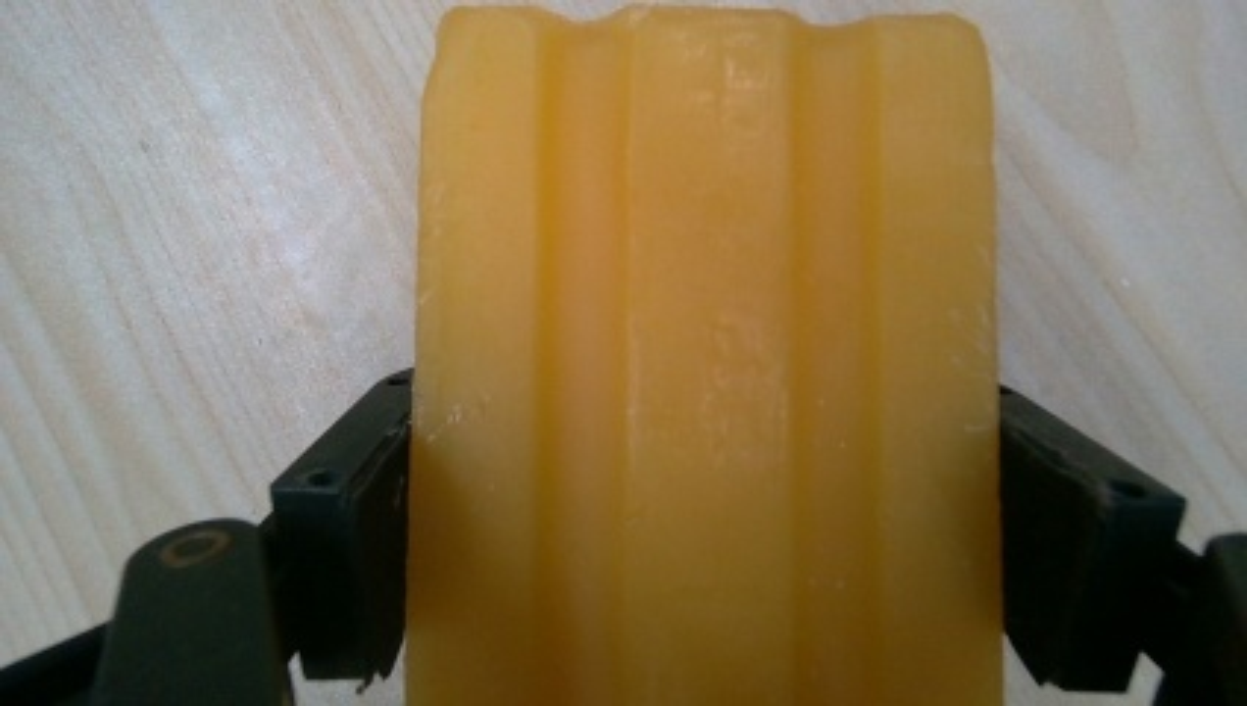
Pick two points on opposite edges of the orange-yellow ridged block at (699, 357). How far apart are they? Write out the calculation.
True size ≈ 6.2 cm
Opposite edges: (419, 357), (992, 357)
Size in the image = 992 - 419 = 573 px
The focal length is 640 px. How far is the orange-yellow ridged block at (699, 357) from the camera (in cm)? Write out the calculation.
Depth = focal length · true size / size in the image = 640 · 6.2 / 573 = 6.9 cm
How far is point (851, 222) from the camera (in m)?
0.082
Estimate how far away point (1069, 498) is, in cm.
6.6
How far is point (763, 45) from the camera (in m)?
0.081
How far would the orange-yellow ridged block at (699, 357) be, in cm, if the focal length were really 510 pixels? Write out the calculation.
Depth = focal length · true size / size in the image = 510 · 6.2 / 573 = 5.5 cm
